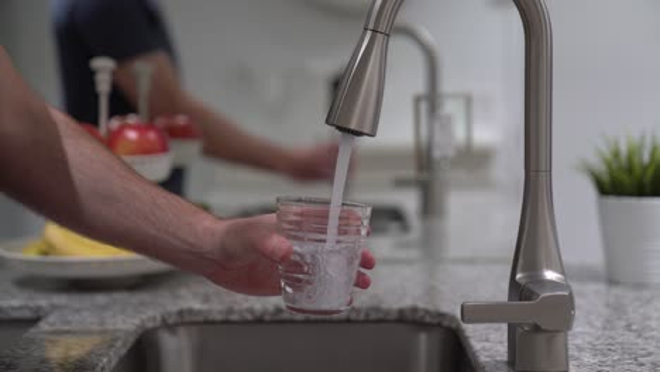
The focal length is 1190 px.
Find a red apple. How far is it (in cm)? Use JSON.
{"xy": [137, 140], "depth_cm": 150.7}
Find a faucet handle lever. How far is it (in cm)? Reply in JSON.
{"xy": [526, 312], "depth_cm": 109.8}
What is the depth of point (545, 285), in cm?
111.2
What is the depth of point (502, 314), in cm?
109.9
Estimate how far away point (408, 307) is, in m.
1.35
